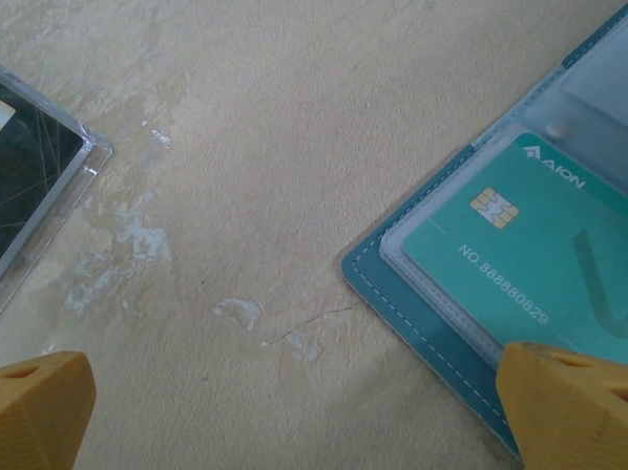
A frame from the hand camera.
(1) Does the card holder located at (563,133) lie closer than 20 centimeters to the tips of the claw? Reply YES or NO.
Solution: YES
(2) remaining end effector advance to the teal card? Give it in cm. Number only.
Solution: 2.6
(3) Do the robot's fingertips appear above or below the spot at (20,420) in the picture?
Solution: above
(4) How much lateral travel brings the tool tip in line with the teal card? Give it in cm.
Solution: right by 6.3
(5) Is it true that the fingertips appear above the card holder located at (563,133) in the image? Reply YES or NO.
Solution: NO
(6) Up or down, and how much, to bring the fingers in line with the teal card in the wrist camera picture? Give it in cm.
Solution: up by 1.6
